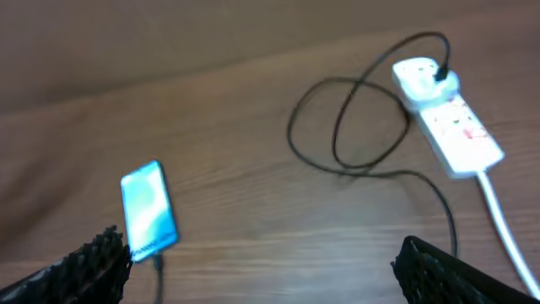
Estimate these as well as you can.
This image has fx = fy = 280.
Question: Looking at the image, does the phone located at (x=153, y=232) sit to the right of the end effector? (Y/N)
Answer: N.

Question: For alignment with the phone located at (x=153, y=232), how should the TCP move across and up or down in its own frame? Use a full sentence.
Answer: To center the phone located at (x=153, y=232) on the tool axis, the gripper moves 173 millimetres left and 210 millimetres down.

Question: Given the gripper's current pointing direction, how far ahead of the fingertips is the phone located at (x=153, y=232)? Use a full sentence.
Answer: The along-axis distance from the fingertips to the phone located at (x=153, y=232) works out to 248 millimetres.

